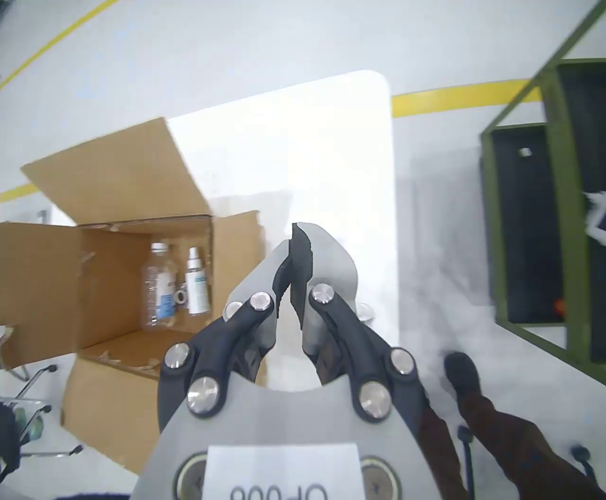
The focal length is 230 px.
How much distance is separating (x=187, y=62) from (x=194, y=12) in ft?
1.132

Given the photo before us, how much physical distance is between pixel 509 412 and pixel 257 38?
2.039 meters

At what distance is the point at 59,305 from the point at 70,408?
17.1 centimetres

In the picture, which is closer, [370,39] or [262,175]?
[262,175]

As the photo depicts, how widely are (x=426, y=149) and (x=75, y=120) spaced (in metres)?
2.362

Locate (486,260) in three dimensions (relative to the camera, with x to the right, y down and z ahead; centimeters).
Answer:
(74.0, 6.1, 81.4)

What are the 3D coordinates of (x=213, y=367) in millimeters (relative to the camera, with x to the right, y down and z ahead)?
(-22, 35, 65)

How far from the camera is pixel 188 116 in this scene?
20.45 inches

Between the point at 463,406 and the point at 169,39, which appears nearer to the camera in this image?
the point at 463,406

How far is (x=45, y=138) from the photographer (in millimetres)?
1735

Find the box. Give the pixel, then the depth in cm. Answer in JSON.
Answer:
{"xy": [119, 180], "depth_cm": 28.7}

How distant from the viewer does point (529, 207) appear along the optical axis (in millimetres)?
683

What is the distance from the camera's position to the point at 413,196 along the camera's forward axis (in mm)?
907

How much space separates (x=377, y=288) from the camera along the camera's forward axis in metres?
0.380

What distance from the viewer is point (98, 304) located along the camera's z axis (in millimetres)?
424

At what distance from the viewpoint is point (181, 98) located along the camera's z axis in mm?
1302

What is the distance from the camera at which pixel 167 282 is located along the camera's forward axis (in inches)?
18.47

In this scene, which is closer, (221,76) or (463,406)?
(463,406)
